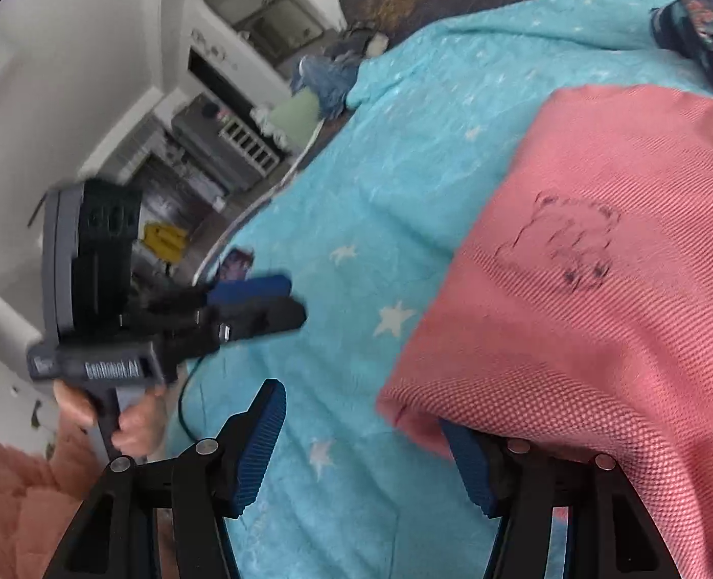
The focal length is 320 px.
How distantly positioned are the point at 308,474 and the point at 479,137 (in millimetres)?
283

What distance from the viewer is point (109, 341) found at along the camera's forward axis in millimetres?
96

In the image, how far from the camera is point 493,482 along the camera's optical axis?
58mm

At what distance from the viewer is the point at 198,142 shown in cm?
352.1

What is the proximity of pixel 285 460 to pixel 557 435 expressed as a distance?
13.7 cm

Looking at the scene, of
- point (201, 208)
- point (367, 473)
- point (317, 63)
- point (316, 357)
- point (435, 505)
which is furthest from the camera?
point (201, 208)

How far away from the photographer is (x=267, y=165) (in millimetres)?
3912

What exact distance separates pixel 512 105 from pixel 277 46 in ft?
12.289

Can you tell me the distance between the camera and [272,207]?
3.025 ft

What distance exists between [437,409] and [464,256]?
0.073 m

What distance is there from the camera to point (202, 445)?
2.78 inches

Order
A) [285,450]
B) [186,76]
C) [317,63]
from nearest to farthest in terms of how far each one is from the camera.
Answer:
[285,450], [317,63], [186,76]

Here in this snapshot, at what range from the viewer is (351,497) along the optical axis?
0.377 ft

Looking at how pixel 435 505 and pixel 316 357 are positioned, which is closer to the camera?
pixel 435 505

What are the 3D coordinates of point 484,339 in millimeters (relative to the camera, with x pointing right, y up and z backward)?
(44, -17, -101)

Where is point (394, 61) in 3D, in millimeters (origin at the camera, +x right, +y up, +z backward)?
(124, 796, -881)

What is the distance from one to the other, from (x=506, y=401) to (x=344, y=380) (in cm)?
10.3

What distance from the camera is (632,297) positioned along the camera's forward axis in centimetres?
7.1

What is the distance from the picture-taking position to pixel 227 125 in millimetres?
3527

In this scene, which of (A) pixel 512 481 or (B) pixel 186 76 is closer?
(A) pixel 512 481

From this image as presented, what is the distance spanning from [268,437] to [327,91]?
4.296 feet

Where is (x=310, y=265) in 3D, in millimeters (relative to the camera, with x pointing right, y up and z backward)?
(-40, 21, -276)

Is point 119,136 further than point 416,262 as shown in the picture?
Yes
